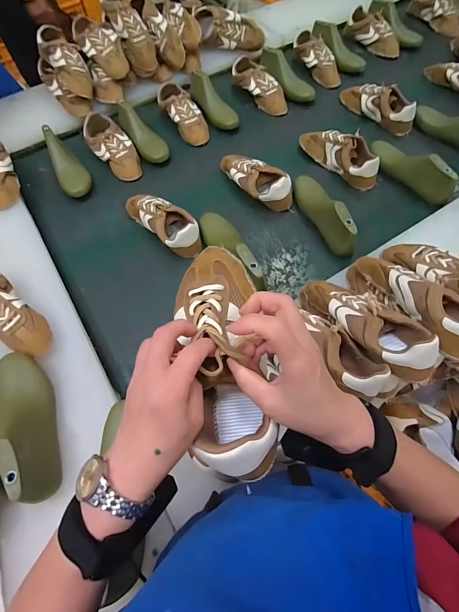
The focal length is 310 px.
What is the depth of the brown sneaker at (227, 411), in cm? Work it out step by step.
Edge pixels: (213, 245), (240, 480)
Physical size across the line of sight: about 23.5 cm
Apparent size = sqrt((240 - 213)^2 + (480 - 245)^2) = 237 px
Depth = focal length * physical size / apparent size = 310 * 23.5 / 237 = 30.7 cm
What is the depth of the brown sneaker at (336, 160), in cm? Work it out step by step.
Edge pixels: (301, 134), (375, 184)
Physical size across the line of sight: about 23.9 cm
Apparent size = sqrt((375 - 301)^2 + (184 - 134)^2) = 89 px
Depth = focal length * physical size / apparent size = 310 * 23.9 / 89 = 83.2 cm
